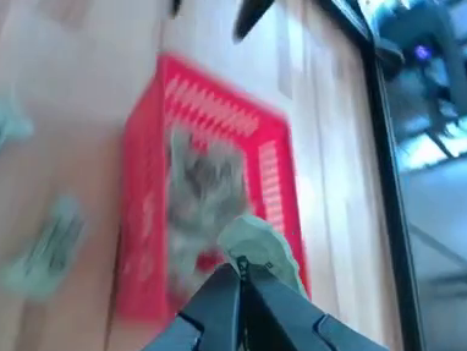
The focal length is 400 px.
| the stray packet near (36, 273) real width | 2.0 cm |
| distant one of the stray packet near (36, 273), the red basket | The red basket |
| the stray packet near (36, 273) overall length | 4.6 cm |
